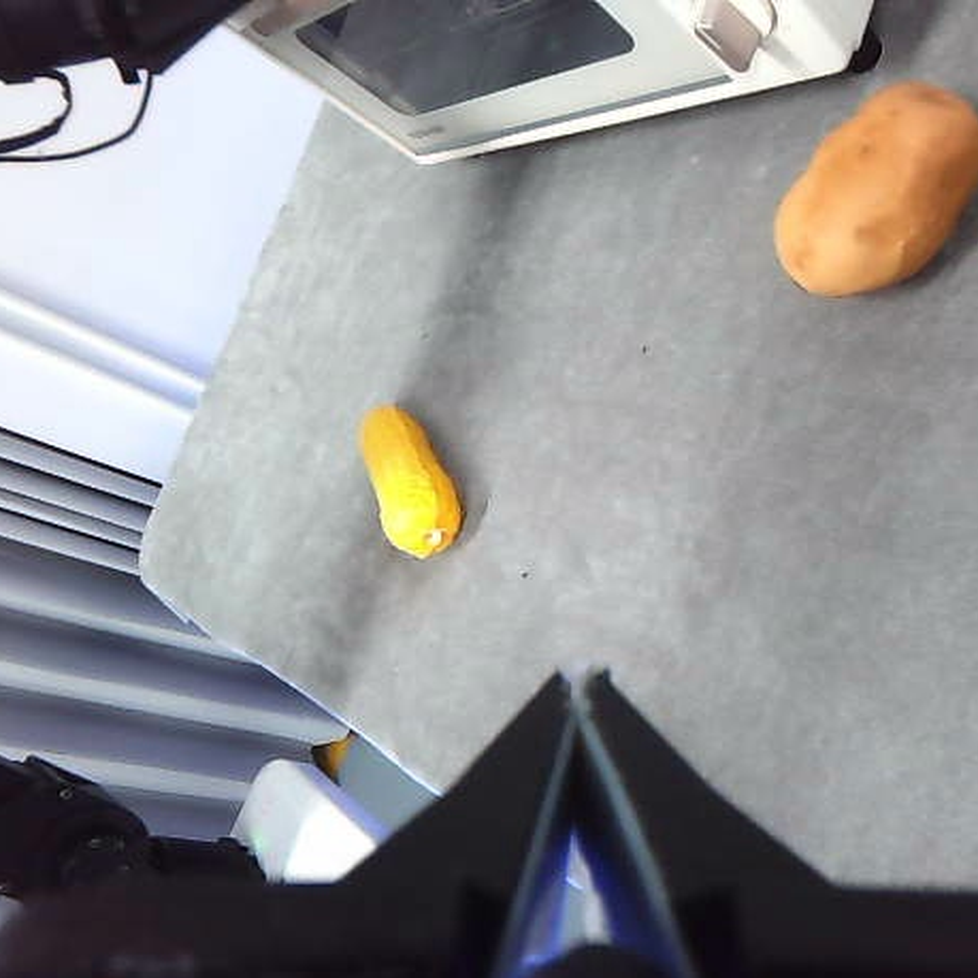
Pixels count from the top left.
Q: Would you be wrong to say the potato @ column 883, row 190 is in neither the centre nor the right of the picture? Format: JSON
A: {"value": "yes"}
Q: Pulling the potato to centre it in the picture: is the trailing edge its right or left side? Format: JSON
A: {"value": "right"}
